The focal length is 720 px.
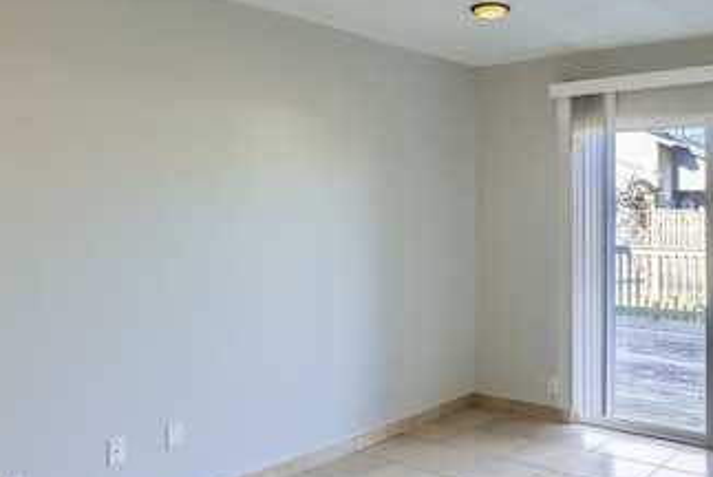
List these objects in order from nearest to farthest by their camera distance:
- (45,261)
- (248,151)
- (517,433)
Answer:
(45,261)
(248,151)
(517,433)

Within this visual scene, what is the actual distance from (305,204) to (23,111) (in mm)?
1478

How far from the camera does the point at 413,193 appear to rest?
4.62m

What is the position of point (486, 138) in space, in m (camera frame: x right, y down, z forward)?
(0.93, -0.71, 5.01)

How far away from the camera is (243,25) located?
11.9 feet

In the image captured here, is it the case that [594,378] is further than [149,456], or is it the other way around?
[594,378]

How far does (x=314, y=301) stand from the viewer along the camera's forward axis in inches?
158

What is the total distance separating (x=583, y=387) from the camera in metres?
4.58

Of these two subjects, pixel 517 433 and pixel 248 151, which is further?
pixel 517 433

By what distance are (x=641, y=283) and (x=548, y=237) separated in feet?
2.20

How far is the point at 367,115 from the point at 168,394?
1.92 m

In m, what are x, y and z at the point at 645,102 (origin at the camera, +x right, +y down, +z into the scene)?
(1.79, -0.84, 4.26)

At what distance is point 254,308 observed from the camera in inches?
147

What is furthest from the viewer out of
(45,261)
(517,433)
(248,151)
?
(517,433)

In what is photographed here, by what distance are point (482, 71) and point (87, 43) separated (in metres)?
2.80

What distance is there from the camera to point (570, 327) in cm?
460

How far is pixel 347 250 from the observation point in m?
4.21

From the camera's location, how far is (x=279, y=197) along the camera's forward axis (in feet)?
12.6

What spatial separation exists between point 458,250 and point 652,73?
172 cm

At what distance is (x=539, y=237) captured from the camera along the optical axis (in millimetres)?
4742

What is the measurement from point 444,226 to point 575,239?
2.86 ft

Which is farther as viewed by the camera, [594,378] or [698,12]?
[594,378]

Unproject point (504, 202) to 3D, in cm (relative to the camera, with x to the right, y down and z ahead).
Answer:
(104, -25, 493)
